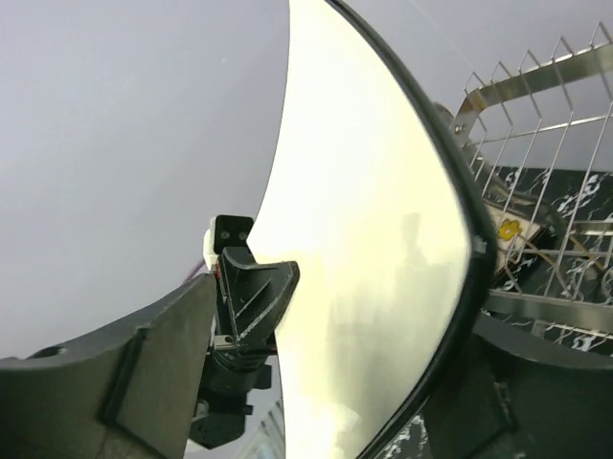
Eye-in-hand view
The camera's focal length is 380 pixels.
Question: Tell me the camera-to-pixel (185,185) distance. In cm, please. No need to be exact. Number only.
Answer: 73

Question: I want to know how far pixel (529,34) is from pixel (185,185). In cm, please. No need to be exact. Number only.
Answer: 62

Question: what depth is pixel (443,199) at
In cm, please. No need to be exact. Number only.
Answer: 9

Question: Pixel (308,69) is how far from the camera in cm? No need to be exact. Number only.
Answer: 20

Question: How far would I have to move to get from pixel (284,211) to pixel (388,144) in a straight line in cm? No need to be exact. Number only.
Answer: 15

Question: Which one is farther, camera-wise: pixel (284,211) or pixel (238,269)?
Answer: pixel (238,269)

